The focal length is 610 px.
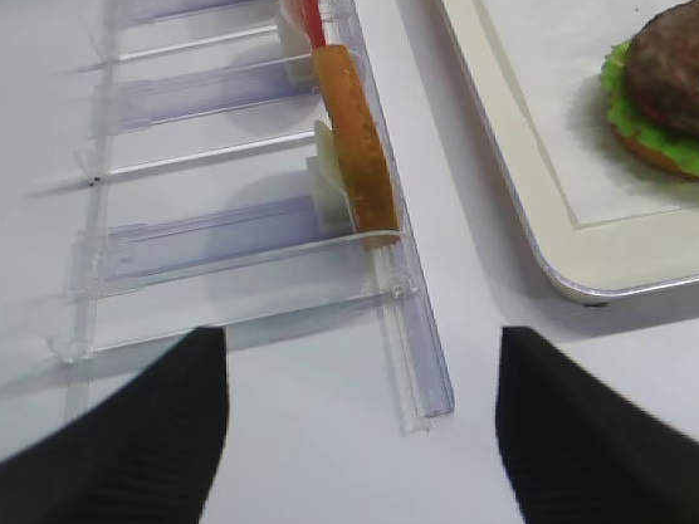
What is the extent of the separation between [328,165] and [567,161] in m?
0.139

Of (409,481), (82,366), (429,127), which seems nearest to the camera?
(409,481)

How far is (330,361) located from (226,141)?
0.534 feet

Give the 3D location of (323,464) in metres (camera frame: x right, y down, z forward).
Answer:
(-0.011, 0.087, 0.274)

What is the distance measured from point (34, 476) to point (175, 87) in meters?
0.381

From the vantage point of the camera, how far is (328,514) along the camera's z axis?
0.864ft

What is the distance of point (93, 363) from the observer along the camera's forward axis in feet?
1.029

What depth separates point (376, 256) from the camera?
324 millimetres

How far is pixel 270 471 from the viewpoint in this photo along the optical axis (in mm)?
275

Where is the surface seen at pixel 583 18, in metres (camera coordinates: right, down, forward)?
(0.154, -0.160, 0.396)

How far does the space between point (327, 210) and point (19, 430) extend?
7.07 inches

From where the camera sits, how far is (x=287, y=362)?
300 millimetres

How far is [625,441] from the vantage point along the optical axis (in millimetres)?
77

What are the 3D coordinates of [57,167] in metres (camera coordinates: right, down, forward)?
(-0.182, -0.059, 0.387)

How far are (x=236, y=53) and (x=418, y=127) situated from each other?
146 millimetres

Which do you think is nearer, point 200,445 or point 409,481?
point 200,445

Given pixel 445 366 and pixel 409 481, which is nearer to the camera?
pixel 409 481

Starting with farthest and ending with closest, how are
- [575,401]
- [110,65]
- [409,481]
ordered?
[110,65] > [409,481] > [575,401]

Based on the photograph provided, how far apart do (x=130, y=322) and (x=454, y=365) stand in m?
0.166

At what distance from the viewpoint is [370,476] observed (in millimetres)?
269

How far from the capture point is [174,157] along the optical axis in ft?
1.247

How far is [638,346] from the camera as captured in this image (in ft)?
0.929

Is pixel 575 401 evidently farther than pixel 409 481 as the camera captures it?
No
